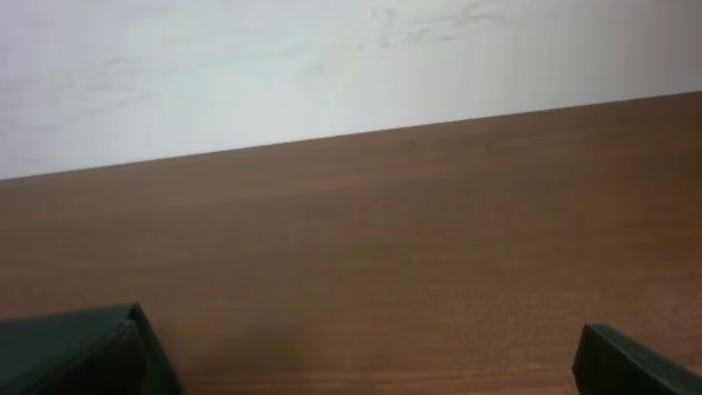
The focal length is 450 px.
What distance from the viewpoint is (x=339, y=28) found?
56.1 centimetres

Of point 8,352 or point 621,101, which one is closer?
point 8,352

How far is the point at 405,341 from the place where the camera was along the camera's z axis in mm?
312

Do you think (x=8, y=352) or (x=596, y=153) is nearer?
(x=8, y=352)

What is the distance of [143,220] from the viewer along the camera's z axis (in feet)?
1.696

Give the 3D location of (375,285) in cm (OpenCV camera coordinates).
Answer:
(2.0, 7.0, 36.3)

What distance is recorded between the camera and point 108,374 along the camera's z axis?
85 mm

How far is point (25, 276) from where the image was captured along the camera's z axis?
0.455 meters

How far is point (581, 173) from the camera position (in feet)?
1.490

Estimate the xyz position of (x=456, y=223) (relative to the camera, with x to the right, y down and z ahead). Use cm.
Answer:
(9.8, 2.3, 41.7)

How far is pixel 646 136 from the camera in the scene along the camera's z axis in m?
0.499

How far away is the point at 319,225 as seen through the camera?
44.8 centimetres

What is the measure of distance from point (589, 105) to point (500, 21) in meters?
0.169

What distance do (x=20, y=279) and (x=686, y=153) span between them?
688 mm

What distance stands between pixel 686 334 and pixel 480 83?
0.393m

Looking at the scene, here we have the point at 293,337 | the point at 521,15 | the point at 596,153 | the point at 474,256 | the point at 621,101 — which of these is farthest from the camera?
the point at 621,101

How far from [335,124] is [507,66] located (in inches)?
9.58
